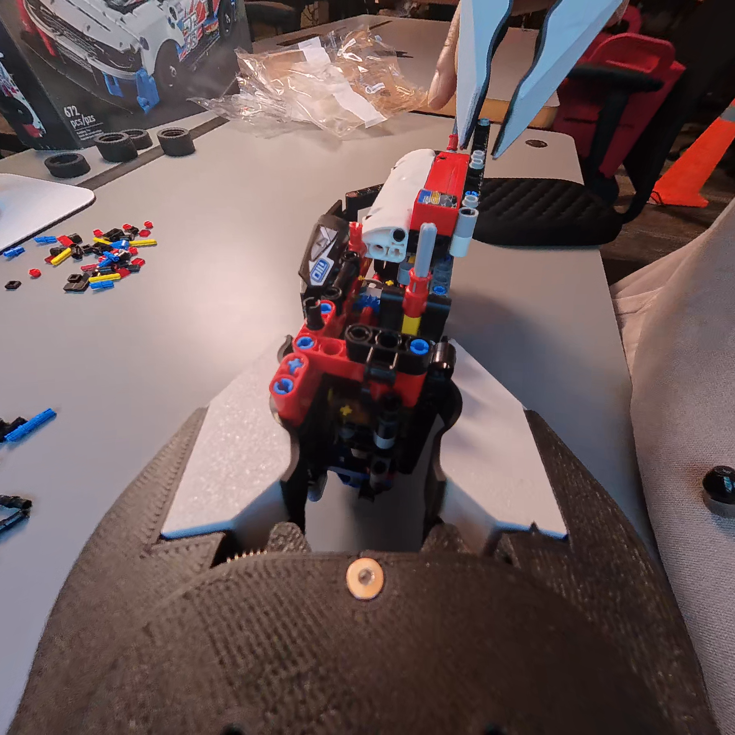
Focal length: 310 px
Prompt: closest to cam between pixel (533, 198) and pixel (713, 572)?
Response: Pixel (713, 572)

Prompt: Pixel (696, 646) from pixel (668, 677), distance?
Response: About 15.4 cm

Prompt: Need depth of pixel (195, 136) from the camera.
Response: About 49.1 cm

